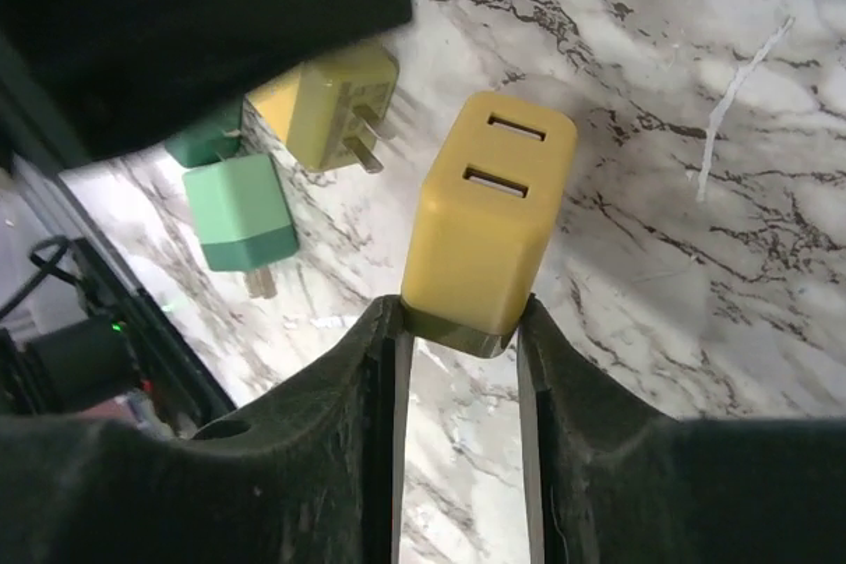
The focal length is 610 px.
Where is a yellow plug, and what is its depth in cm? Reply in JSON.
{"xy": [493, 187], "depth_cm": 12.0}
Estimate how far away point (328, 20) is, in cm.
13.7
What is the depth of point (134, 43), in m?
0.11
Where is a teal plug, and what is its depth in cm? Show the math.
Position in the image: (246, 235)
Edge pixels: (200, 243), (291, 215)
Apparent size = sqrt((291 - 200)**2 + (243 - 215)**2) = 95 px
True size ~ 4.1 cm
Distance = focal length * true size / apparent size = 610 * 4.1 / 95 = 26.3 cm
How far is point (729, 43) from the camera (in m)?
0.13
